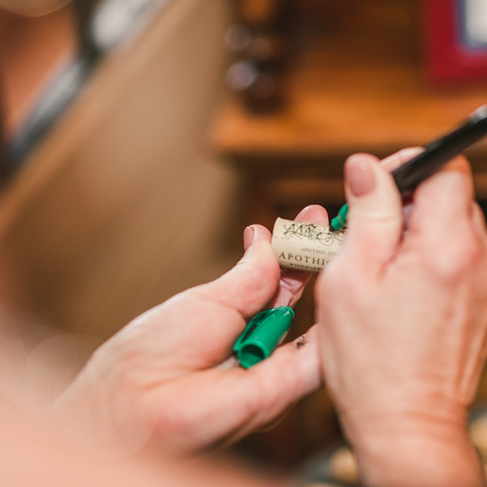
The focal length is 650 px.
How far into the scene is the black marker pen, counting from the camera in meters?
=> 0.279
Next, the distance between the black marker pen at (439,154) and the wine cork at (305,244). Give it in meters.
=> 0.074
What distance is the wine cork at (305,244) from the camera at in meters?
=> 0.305
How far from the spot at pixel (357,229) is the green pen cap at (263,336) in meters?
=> 0.070
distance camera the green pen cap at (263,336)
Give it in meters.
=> 0.304
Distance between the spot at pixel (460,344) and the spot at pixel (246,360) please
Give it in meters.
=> 0.099
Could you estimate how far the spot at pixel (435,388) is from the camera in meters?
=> 0.270
